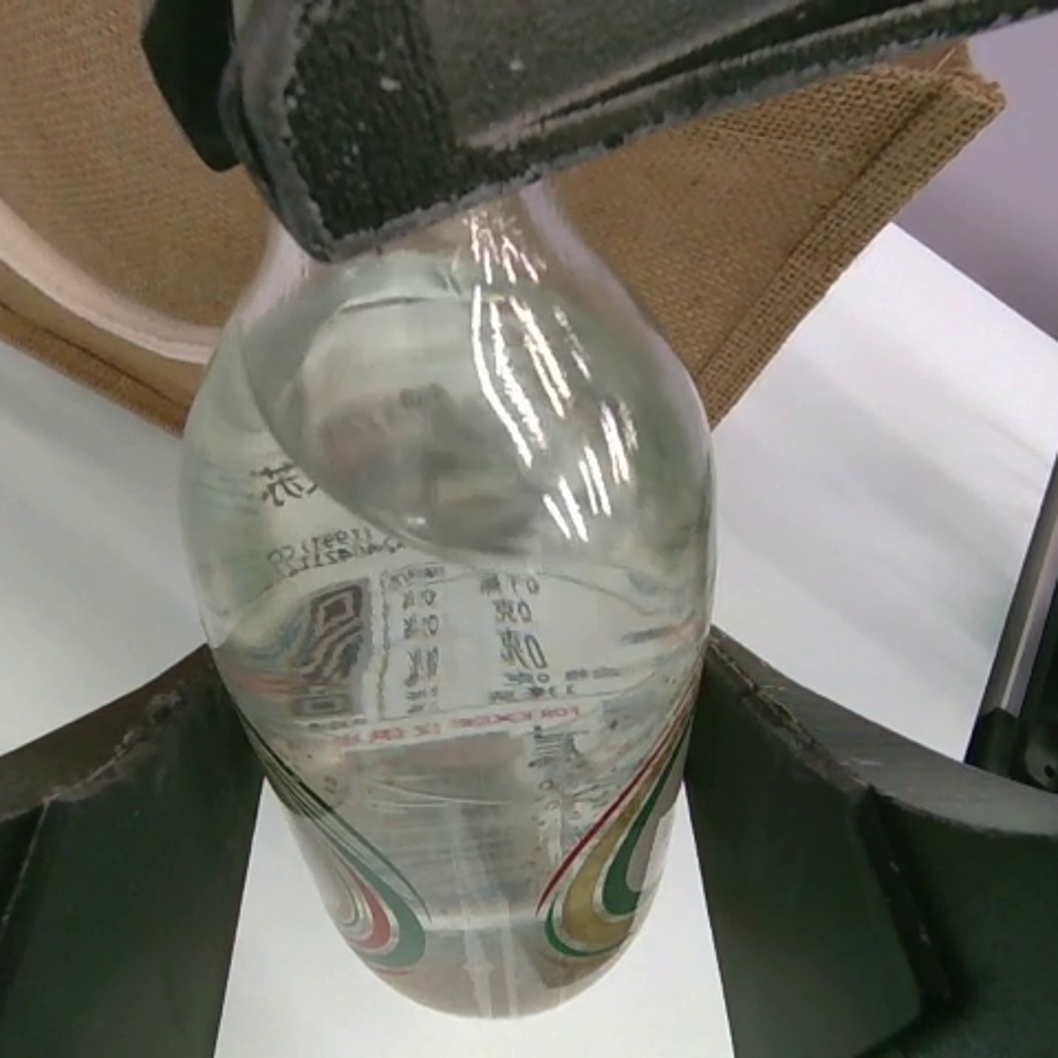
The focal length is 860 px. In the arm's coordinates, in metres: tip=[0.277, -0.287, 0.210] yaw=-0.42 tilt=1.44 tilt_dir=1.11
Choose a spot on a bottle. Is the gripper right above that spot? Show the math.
Bottle: pixel (446, 501)
Going straight down, the gripper lands at: (475, 638)
Error right in the picture ≈ -0.022 m
Error up in the picture ≈ -0.017 m (measured in the arm's xy plane; from this camera angle, the point appears above the landing spot)
Picture right, in the arm's axes = (cos(yaw), sin(yaw)) = (cos(-0.42), sin(-0.42)) = (0.913, -0.408)
Picture up, in the arm's axes = (-sin(yaw), cos(yaw)) = (0.408, 0.913)
Move = error right · picture right + error up · picture up = -0.022 · (0.913, -0.408) + (-0.017) · (0.408, 0.913) = (-0.027, -0.007) m
Goal = tip + move = (0.277, -0.287) + (-0.027, -0.007) = (0.250, -0.294) m
Distance to move = √((-0.027)² + (-0.007)²) = 0.028 m
Lined up (within 0.02 m)? 0.028 ≥ 0.02, so no
